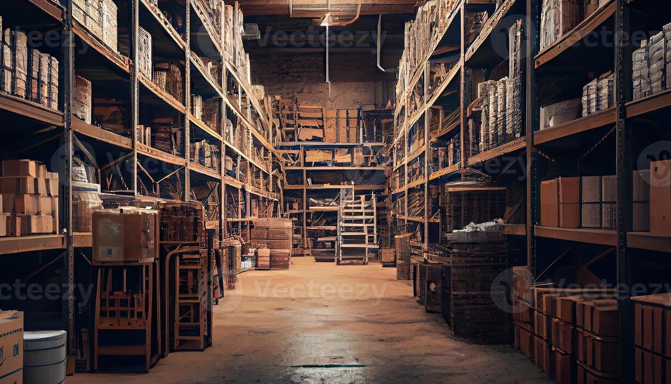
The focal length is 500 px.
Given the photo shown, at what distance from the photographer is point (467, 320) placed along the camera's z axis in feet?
16.0

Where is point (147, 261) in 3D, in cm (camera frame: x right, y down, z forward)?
(-152, 55, 405)

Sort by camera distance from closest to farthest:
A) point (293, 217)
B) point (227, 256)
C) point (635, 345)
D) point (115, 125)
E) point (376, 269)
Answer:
point (635, 345)
point (115, 125)
point (227, 256)
point (376, 269)
point (293, 217)

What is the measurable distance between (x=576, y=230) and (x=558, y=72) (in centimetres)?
168

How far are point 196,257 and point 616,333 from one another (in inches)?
135

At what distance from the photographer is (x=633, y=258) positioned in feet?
10.4

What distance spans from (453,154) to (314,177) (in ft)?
34.2

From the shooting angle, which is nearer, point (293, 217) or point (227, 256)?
point (227, 256)

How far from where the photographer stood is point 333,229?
14.9 meters

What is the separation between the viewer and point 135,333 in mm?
4069

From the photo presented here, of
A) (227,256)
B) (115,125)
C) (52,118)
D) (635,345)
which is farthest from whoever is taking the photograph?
(227,256)

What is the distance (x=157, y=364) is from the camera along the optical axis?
4.18 meters

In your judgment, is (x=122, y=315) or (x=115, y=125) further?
(x=115, y=125)

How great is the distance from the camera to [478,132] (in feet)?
20.8

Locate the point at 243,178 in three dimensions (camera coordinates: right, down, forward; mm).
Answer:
(-2049, -310, 11177)

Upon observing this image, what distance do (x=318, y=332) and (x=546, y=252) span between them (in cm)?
235

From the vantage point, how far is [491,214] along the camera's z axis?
5525 millimetres

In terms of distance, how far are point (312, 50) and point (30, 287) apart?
14.3 meters

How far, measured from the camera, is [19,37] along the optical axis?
11.0 ft

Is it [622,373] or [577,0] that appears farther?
[577,0]

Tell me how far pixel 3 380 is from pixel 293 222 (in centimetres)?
1337

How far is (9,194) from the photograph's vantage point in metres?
3.24

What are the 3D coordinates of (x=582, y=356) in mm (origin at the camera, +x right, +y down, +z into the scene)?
(1598, 1064, 3323)
